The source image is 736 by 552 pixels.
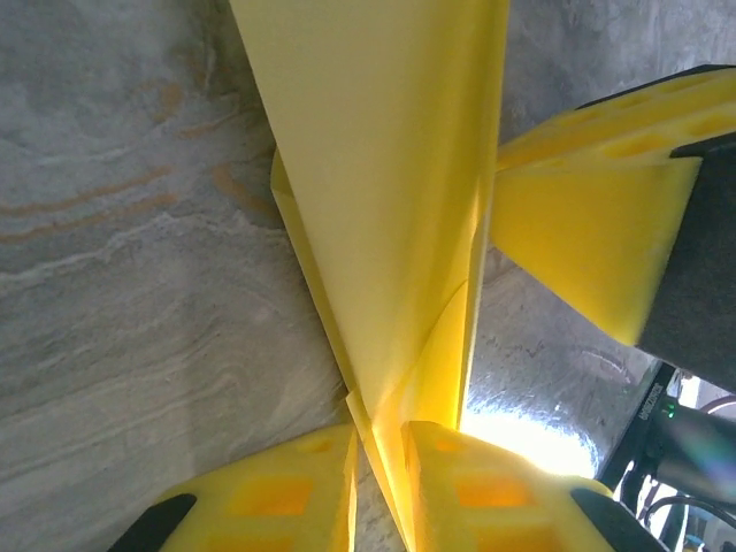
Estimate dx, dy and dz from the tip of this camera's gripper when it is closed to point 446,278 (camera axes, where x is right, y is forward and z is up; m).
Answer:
(0.016, 0.014, 0.034)

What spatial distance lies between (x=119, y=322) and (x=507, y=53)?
107 millimetres

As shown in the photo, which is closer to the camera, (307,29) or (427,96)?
(307,29)

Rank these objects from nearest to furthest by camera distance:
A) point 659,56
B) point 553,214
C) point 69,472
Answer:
1. point 69,472
2. point 553,214
3. point 659,56

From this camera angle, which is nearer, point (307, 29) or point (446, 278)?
point (307, 29)

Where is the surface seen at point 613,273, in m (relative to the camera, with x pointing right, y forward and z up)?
(0.044, 0.081, 0.001)

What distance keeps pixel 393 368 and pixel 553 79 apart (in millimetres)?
99

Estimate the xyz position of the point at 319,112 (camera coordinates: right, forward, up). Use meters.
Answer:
(-0.009, 0.073, 0.027)

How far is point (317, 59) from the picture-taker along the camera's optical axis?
0.071 m

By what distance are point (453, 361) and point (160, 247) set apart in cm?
7.8

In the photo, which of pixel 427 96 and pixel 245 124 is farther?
pixel 427 96

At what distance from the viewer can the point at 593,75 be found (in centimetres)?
15.4

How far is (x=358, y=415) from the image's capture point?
0.096 metres

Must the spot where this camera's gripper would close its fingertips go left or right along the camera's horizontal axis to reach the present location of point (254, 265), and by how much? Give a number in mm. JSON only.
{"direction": "left", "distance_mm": 20}

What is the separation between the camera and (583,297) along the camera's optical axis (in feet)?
0.286

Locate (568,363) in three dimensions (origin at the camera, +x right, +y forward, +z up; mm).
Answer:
(85, 195, -38)

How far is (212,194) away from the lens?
6.5cm

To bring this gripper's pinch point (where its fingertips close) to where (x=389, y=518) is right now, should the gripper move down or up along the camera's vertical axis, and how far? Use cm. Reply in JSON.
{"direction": "down", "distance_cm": 2.7}

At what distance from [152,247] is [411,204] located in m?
0.051

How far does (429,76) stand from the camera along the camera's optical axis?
0.090 meters

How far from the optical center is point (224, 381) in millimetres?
72

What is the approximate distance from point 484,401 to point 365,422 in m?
0.058

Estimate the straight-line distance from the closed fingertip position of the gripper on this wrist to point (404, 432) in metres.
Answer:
0.014

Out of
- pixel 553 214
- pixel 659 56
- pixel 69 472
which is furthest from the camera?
pixel 659 56

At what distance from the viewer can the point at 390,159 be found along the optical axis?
8.7cm

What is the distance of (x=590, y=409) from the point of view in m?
0.235

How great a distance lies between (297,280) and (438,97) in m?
0.048
